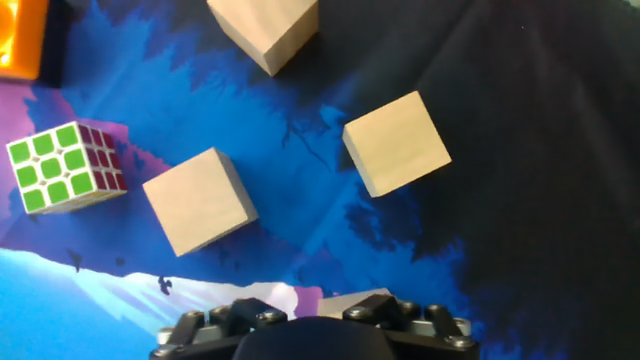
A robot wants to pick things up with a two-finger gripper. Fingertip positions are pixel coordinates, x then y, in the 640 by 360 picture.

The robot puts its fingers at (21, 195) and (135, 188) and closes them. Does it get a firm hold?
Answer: Yes

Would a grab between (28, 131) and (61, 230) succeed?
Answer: Yes

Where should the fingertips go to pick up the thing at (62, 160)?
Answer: [[68, 116], [109, 214]]

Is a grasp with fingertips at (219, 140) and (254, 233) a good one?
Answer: Yes

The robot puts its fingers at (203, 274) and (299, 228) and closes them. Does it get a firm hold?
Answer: No

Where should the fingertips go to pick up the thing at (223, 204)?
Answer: [[157, 224], [253, 179]]

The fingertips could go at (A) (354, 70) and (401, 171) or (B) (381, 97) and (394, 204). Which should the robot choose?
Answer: B

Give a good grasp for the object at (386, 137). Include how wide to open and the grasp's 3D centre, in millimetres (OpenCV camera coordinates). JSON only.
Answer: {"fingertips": [[345, 170], [436, 125]], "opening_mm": 81, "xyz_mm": [55, -22, 360]}

